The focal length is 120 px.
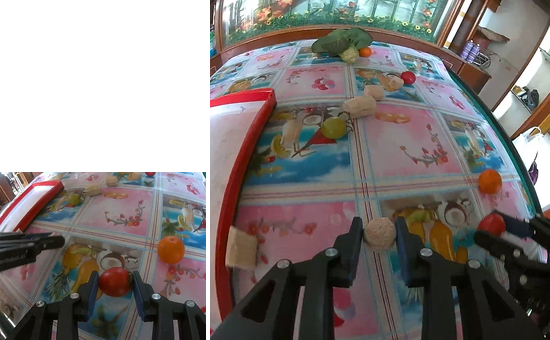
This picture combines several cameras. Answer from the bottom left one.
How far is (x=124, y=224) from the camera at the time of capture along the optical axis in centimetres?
18.2

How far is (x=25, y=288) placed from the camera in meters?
0.163

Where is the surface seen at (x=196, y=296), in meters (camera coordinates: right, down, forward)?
(0.116, 0.056, 0.107)

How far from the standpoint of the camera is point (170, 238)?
126 millimetres

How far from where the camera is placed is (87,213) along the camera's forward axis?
8.40 inches

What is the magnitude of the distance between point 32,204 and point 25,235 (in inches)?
8.33

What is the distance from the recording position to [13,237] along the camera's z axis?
0.456 feet

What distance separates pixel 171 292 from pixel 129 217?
13.6 centimetres

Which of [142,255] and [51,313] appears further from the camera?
[142,255]

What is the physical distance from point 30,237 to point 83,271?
3.77 inches

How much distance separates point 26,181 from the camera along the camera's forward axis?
4.869 feet

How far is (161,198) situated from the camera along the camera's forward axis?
196mm

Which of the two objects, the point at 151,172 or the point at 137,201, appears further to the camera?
the point at 151,172

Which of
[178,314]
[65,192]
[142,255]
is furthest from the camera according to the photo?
[65,192]

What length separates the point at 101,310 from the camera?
5.07 inches

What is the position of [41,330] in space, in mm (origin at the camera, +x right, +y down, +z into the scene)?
(-36, 43, 50)

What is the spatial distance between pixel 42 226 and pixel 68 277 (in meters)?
0.140

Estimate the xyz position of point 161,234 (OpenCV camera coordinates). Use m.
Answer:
(0.088, -0.032, 0.160)

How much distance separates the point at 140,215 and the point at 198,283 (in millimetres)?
144

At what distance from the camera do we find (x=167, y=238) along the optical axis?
0.127m

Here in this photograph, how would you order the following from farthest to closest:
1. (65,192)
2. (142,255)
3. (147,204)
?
1. (65,192)
2. (147,204)
3. (142,255)

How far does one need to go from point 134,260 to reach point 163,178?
0.826 ft
